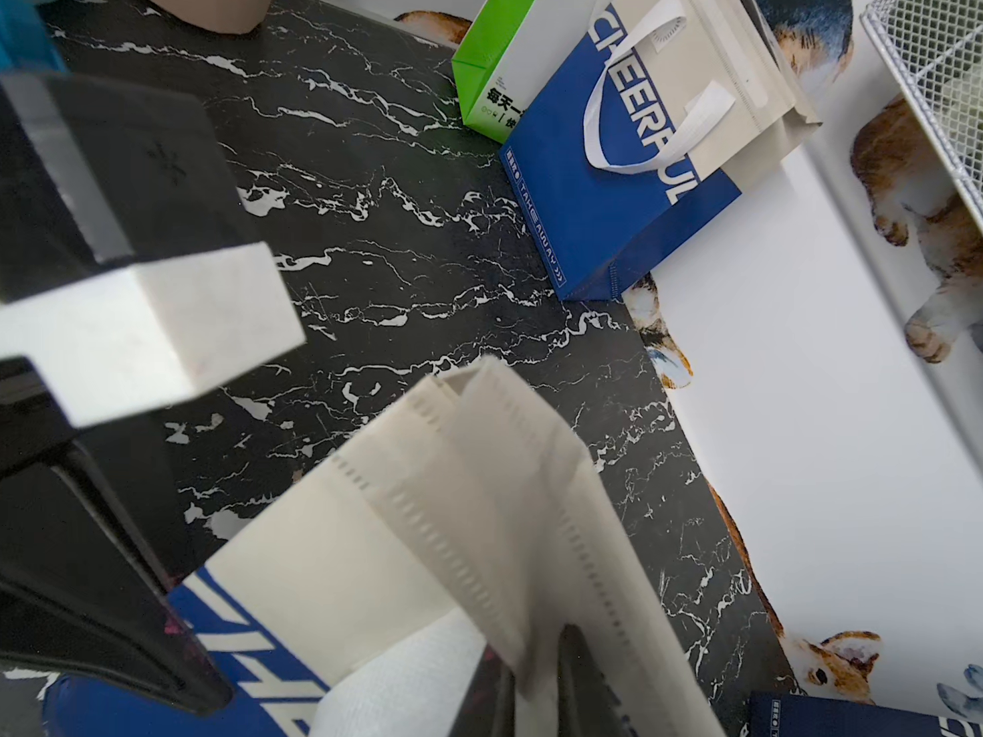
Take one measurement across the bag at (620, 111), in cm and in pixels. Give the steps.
True span ≈ 21.1 cm
Endpoints: (571, 52), (709, 219)
Span in pixels = sqrt((709 - 571)^2 + (219 - 52)^2) = 217 px
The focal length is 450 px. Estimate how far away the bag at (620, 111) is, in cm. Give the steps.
Depth = focal length * true span / span in pixels = 450 * 21.1 / 217 = 43.8 cm
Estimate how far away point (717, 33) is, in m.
0.377
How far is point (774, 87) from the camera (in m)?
0.358
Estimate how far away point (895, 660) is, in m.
0.498
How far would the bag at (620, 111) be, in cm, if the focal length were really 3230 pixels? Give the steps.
Depth = focal length * true span / span in pixels = 3230 * 21.1 / 217 = 314.1 cm
